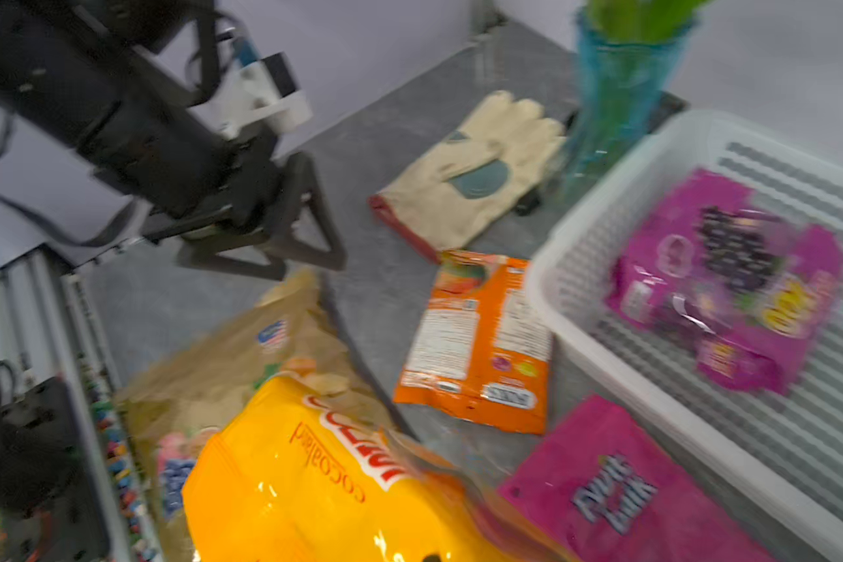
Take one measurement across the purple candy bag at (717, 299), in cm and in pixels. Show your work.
Real span ≈ 12.5 cm
Edges: (691, 349), (764, 212)
Span in the image = sqrt((764 - 691)^2 + (349 - 212)^2) = 155 px
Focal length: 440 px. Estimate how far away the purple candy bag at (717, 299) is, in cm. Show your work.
Distance = focal length * real span / span in the image = 440 * 12.5 / 155 = 35.5 cm
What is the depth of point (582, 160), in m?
0.401
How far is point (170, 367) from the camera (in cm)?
41.4
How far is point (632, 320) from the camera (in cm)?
40.8
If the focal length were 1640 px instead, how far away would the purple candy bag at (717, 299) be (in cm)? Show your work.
Distance = focal length * real span / span in the image = 1640 * 12.5 / 155 = 132.3 cm
